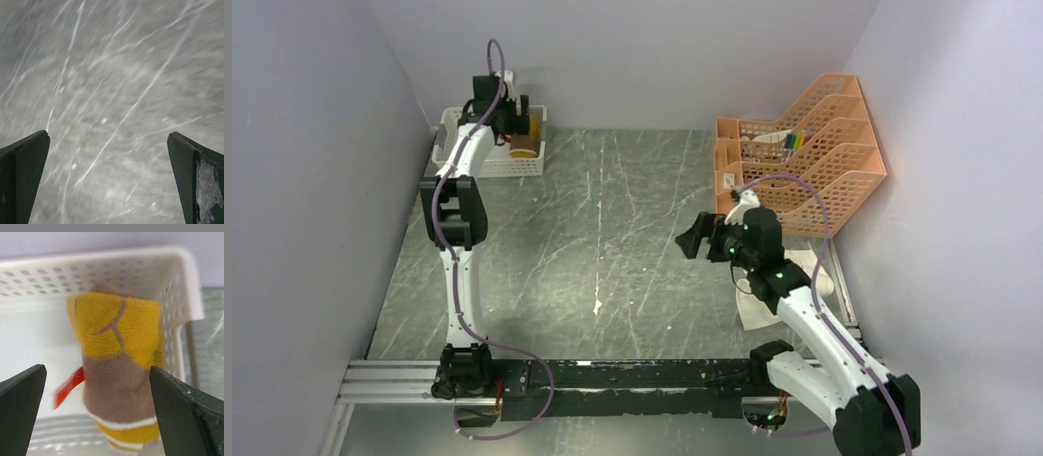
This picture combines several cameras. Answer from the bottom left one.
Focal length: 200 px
lateral gap from the fingertips to the white lattice basket at [48, 269] ... left by 46mm
the white lattice basket at [48, 269] forward separation from the fingertips along the gripper's axis ... 85mm
